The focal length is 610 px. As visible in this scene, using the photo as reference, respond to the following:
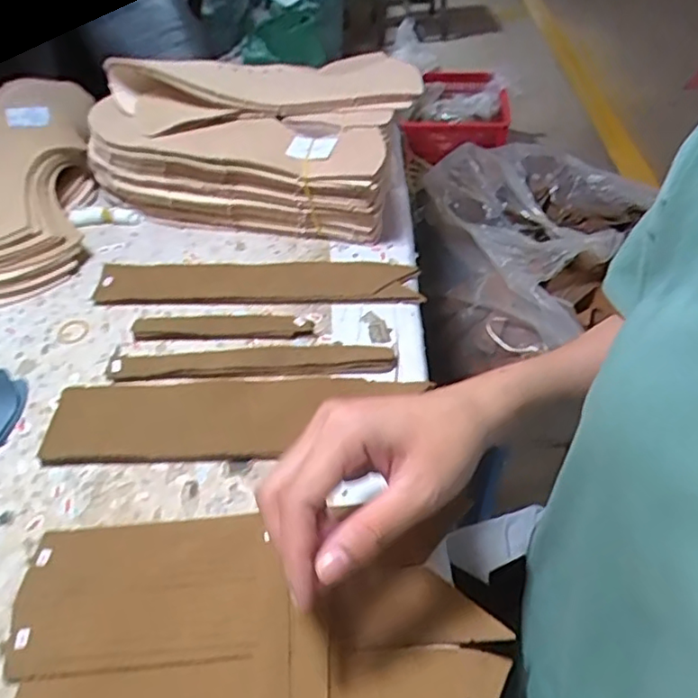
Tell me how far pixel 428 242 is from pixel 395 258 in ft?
0.808

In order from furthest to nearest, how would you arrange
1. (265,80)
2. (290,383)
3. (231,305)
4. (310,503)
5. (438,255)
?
1. (438,255)
2. (265,80)
3. (231,305)
4. (290,383)
5. (310,503)

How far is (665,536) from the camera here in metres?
0.200

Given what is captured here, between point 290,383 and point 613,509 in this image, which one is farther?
point 290,383

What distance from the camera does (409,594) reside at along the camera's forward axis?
12.21 inches

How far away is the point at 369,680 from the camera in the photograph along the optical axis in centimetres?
28.6

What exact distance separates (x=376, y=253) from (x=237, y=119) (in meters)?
0.163

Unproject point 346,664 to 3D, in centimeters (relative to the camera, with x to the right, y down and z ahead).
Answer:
(-0.1, 14.9, 29.0)

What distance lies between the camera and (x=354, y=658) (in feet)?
0.958

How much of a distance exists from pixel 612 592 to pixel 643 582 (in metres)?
0.020

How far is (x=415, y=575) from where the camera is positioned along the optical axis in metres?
0.317

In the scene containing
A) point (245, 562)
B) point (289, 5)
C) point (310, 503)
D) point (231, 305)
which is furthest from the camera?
point (289, 5)

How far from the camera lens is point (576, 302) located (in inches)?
28.29

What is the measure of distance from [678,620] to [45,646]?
0.921 ft

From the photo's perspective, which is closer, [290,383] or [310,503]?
[310,503]

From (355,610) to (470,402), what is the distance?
11.9cm

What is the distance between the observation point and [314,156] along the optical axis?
475 millimetres

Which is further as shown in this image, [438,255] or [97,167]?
[438,255]

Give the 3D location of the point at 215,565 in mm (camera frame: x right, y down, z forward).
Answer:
(-71, 115, 326)

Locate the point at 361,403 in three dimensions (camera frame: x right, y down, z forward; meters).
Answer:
(0.006, 0.026, 0.286)

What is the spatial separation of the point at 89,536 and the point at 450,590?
0.200 metres

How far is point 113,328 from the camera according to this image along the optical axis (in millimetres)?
451

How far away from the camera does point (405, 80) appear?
51.7 centimetres
